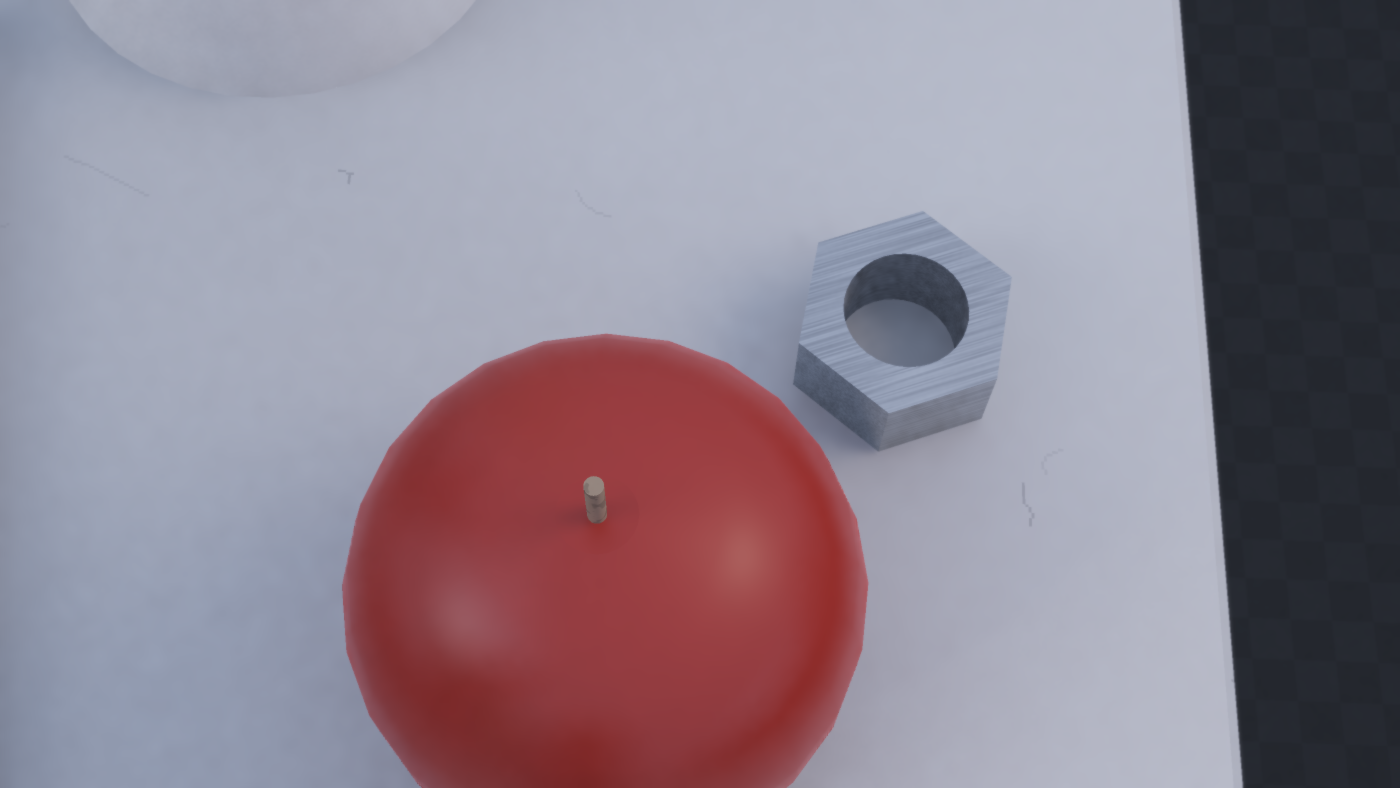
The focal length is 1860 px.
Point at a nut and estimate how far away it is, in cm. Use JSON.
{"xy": [923, 280], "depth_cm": 31.1}
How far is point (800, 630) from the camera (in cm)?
23.8
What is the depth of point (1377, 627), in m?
0.923
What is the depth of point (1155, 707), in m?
0.292
